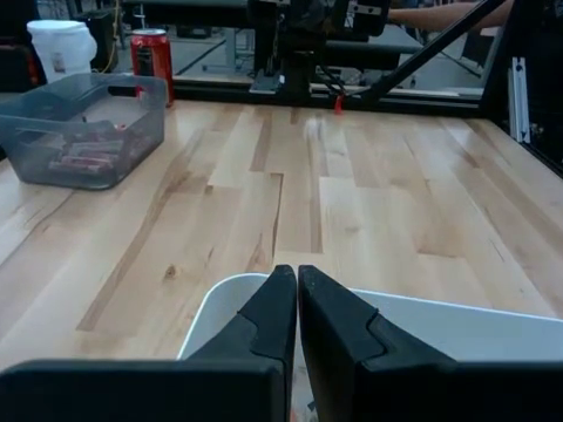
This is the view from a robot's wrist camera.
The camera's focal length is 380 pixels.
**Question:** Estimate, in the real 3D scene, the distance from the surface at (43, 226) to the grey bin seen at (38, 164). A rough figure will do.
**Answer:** Approx. 9 cm

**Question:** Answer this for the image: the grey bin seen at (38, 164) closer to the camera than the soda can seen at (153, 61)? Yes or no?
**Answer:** Yes

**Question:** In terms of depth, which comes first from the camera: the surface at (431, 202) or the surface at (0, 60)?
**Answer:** The surface at (431, 202)

